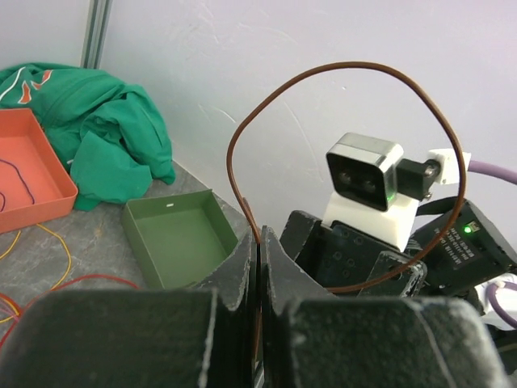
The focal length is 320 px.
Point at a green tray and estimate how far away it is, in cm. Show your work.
Location: (182, 236)
Opposite edges: (134, 253), (224, 215)
Apparent size = √((224 - 134)² + (253 - 215)²) = 98 px
Actual size ≈ 19.4 cm
Depth = focal length × actual size / apparent size = 320 × 19.4 / 98 = 63.3 cm
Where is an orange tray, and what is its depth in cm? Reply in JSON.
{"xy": [26, 147], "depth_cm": 58.2}
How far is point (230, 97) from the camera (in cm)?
68.4
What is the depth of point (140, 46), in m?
0.706
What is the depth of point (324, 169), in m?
0.682
